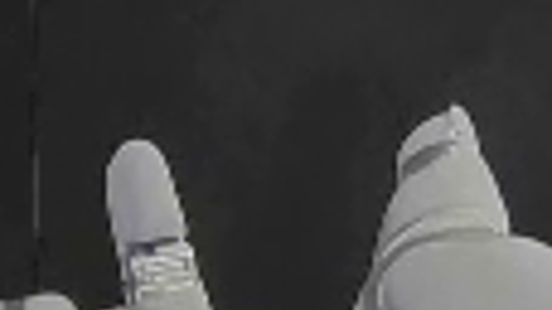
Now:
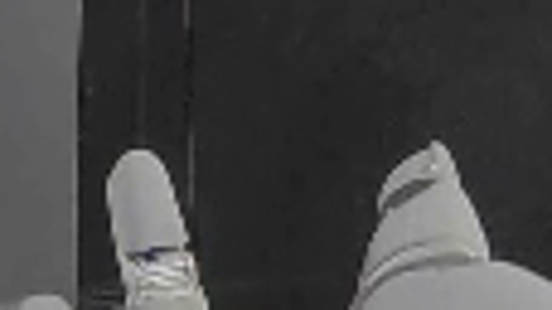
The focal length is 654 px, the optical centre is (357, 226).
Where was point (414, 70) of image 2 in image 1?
[261, 108]
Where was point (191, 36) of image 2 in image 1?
[33, 75]
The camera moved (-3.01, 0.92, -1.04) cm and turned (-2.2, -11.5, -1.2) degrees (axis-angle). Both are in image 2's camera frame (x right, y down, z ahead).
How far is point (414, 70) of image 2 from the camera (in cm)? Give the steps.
In image 1: (261, 108)
Lens distortion: too large to triangulate
Depth ~ 94.7 cm
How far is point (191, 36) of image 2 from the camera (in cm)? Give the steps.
In image 1: (33, 75)
Lens distortion: too large to triangulate
Depth ~ 87.2 cm
